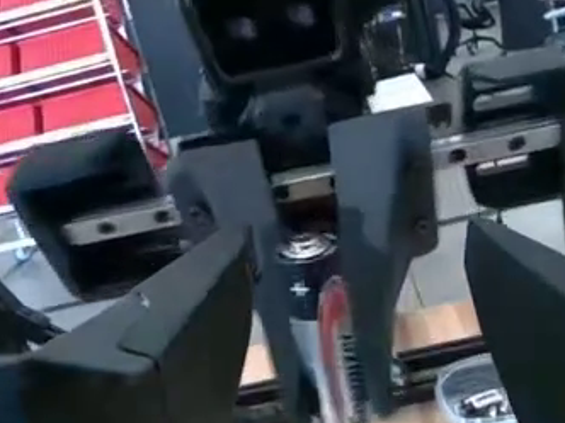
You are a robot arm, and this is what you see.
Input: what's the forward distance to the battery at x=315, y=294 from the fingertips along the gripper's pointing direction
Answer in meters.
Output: 0.043
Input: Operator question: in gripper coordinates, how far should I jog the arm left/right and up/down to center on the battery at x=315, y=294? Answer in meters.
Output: left 0.010 / down 0.043
